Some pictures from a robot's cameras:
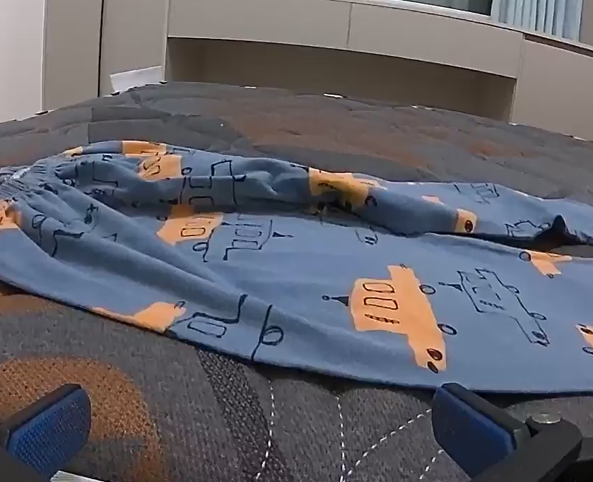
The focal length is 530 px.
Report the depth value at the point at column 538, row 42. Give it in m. 1.82 m.
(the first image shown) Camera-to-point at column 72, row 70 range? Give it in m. 1.99 m.
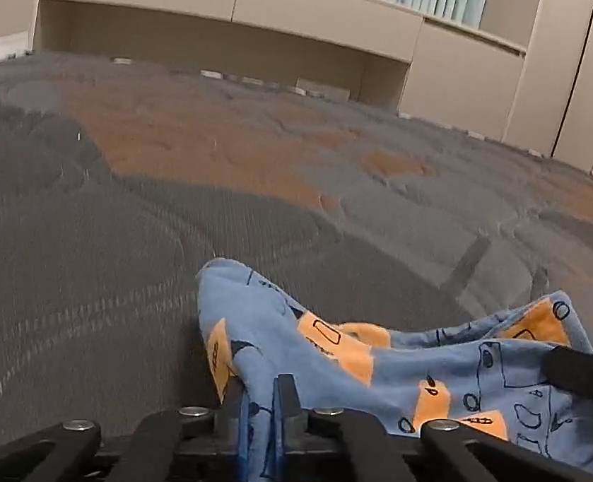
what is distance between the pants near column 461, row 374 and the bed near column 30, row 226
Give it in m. 0.32 m.
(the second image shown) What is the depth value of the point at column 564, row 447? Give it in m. 0.19 m.
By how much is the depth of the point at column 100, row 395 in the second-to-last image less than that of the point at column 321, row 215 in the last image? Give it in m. 0.37 m.
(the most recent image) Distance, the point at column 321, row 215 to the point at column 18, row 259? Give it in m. 0.31 m.
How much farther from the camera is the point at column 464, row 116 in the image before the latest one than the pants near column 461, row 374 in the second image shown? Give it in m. 1.15 m.
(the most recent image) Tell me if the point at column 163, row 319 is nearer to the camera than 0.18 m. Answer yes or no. No.
